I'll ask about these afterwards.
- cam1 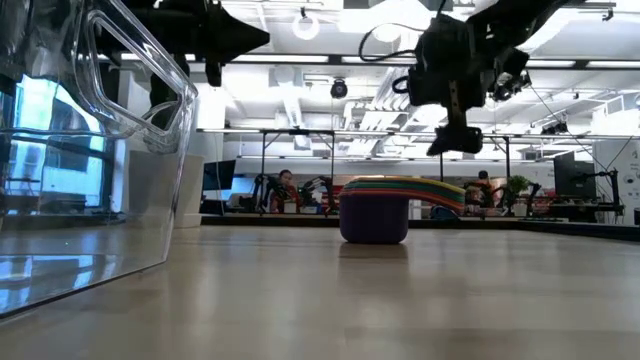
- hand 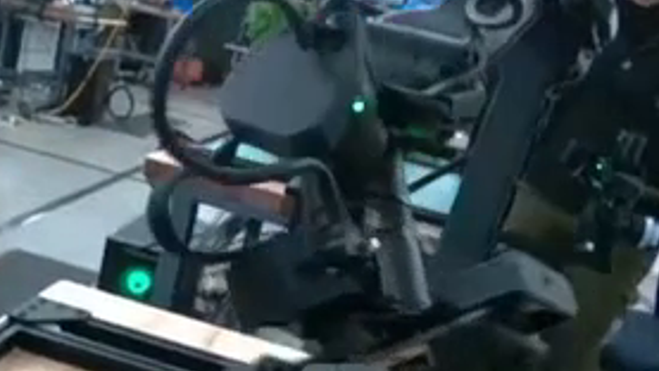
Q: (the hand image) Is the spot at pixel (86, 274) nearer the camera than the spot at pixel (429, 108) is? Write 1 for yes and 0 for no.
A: 0
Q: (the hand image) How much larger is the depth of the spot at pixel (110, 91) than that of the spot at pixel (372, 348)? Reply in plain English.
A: Estimated 18.4 feet.
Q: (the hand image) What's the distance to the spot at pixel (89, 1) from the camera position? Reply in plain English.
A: Maybe 18.6 feet.
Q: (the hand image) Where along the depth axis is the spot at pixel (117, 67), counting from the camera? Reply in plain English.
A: 19.7 feet or so.
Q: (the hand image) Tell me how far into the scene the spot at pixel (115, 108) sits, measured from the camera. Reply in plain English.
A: The depth is 20.2 feet.
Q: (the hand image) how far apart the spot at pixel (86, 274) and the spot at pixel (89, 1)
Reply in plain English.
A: It's about 10.2 feet.
